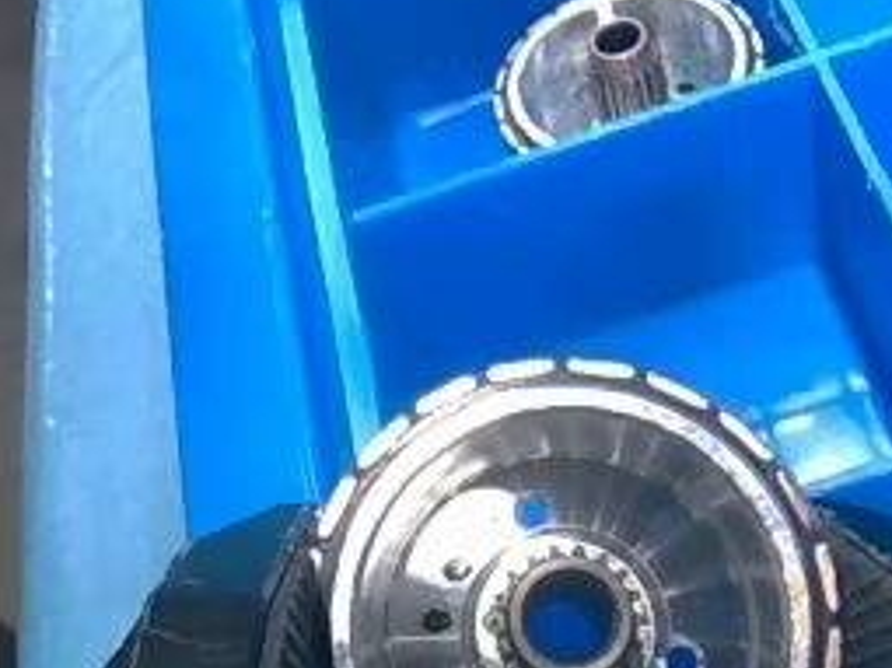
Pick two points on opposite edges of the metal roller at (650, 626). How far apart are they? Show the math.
Real size ≈ 3.3 cm
Endpoints: (335, 645), (838, 615)
Apparent size = √((838 - 335)² + (645 - 615)²) = 504 px
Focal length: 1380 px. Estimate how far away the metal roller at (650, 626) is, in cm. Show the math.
Distance from the camera = focal length × real size / apparent size = 1380 × 3.3 / 504 = 9.0 cm
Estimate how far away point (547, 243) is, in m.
0.158
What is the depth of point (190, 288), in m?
0.136
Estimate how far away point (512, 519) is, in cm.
9.8
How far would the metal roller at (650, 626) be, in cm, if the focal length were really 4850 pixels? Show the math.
Distance from the camera = focal length × real size / apparent size = 4850 × 3.3 / 504 = 31.8 cm
